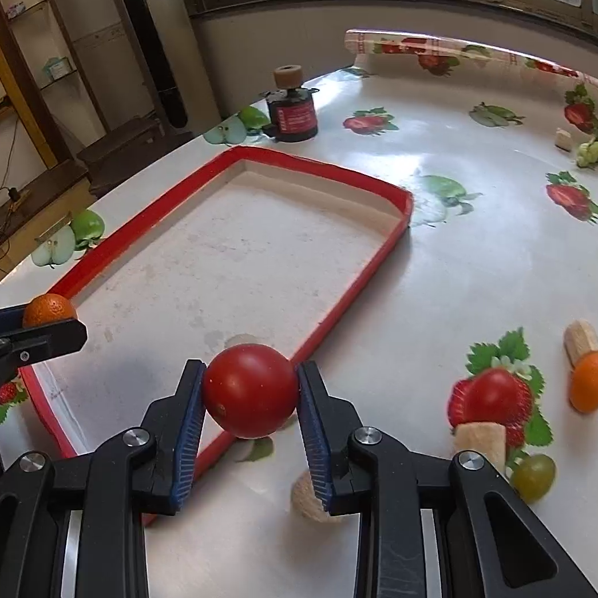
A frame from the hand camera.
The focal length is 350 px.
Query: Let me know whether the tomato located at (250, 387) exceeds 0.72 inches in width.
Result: yes
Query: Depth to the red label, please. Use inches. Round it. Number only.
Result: 15
